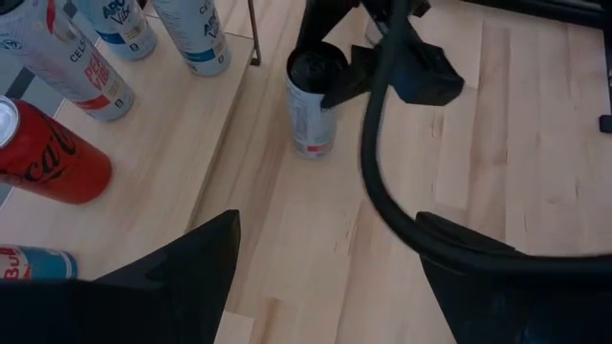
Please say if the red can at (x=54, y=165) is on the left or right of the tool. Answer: left
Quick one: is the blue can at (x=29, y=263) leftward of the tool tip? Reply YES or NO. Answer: YES.
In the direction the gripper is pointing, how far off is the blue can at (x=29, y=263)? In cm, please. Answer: Around 11.7 cm forward.
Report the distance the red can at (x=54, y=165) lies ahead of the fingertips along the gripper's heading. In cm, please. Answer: About 15.1 cm, forward only.
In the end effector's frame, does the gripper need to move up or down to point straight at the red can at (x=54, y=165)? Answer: The gripper should go down.
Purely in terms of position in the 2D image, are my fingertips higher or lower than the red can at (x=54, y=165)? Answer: In the 2D image, the fingertips appear lower than the red can at (x=54, y=165).
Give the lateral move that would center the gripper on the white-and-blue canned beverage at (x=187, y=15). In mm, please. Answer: I'd say 127 mm left.
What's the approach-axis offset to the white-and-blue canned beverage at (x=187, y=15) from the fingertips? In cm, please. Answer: About 23.5 cm along the axis.
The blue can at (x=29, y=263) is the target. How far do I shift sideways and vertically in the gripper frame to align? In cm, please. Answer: You'd move 24.3 cm left and 10.1 cm down.
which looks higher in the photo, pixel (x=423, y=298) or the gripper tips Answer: The gripper tips are higher in the photo.
